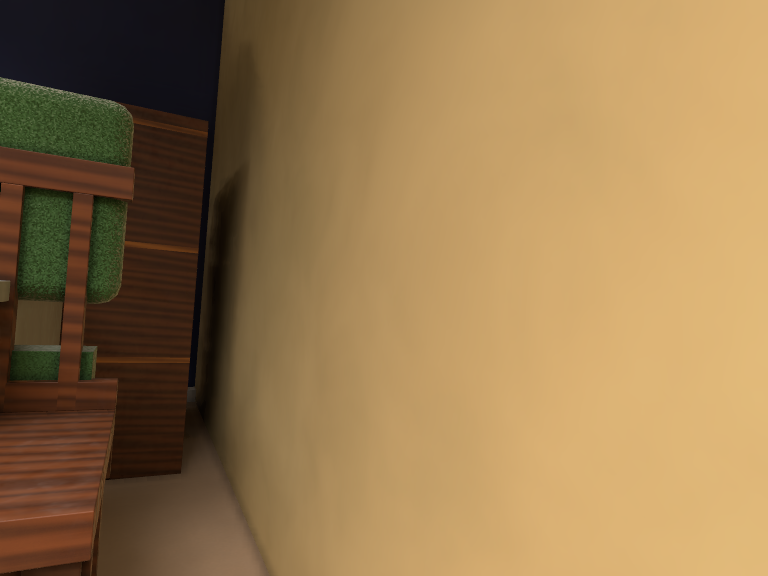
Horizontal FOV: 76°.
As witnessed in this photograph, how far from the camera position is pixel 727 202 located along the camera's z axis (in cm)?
35.0

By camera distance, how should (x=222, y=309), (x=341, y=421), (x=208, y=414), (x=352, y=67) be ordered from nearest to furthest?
1. (x=341, y=421)
2. (x=352, y=67)
3. (x=222, y=309)
4. (x=208, y=414)

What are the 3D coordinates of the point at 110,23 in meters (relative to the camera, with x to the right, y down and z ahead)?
(-1.700, -1.644, 3.056)

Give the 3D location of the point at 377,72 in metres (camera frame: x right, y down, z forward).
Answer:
(-0.012, -0.406, 0.926)

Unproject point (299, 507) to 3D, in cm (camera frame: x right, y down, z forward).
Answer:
(-19.8, 51.5, 115.4)

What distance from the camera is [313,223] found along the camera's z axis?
1215 mm

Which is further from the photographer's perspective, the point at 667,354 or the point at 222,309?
the point at 222,309

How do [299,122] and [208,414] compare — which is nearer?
[299,122]

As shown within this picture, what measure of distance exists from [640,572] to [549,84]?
0.46m

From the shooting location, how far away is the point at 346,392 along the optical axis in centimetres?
94.9

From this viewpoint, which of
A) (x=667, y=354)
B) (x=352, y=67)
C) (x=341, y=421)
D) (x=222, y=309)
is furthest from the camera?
(x=222, y=309)

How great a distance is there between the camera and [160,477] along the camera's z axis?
76.84 inches

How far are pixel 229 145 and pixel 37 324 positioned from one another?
1.55 metres

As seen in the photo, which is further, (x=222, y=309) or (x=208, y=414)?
(x=208, y=414)

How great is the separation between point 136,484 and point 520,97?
6.438ft

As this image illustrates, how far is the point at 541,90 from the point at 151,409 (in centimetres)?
192.6

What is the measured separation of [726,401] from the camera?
34.1 cm

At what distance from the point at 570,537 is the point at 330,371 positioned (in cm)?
65.2

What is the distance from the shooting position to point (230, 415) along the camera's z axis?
2.04 metres

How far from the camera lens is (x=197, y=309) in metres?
3.31

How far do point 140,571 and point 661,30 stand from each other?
159.7cm

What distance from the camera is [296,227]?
53.13 inches

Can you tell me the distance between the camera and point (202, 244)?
3317 mm
